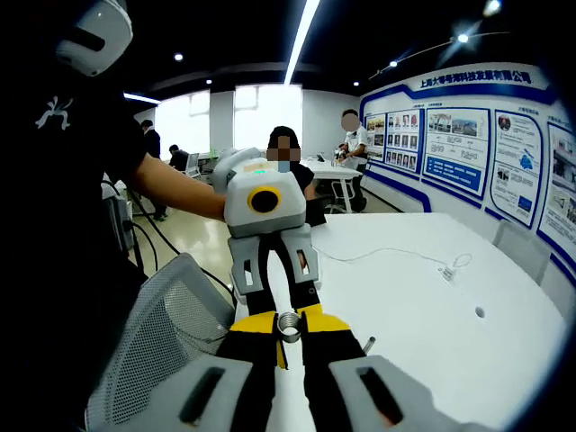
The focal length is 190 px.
(1) Q: distance between the surface at (x=194, y=278) and the spring seen at (x=289, y=326), in meters?
Solution: The distance is about 0.26 m.
(2) The surface at (x=263, y=140) closer than 2 m to the lens?
Solution: nope
(3) Need the farther of the spring seen at (x=289, y=326) and the surface at (x=194, y=278) from the camera.
Solution: The surface at (x=194, y=278) is the more distant one.
